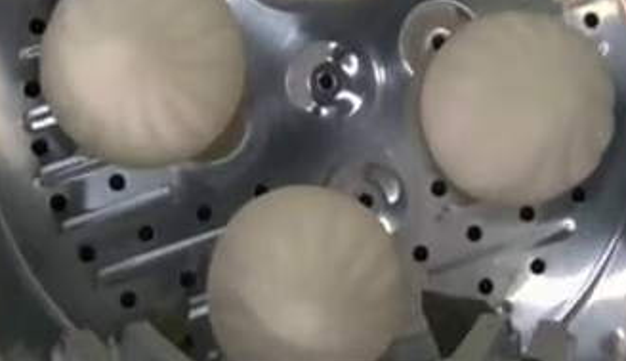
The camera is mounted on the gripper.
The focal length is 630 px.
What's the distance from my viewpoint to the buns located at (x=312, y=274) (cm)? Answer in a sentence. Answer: It's 23.4 cm away.
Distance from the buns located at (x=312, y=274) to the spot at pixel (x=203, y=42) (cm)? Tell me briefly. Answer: roughly 9.2 cm
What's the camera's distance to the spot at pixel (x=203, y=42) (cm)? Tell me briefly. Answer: Looks like 21.2 cm.
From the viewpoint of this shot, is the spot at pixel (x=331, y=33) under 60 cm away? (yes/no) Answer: Yes
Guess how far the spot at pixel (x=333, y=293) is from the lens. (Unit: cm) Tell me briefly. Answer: Around 23.4 cm.
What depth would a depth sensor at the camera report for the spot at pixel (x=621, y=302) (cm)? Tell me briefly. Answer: Around 24.9 cm.
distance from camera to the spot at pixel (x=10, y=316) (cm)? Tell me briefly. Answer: About 22.4 cm.
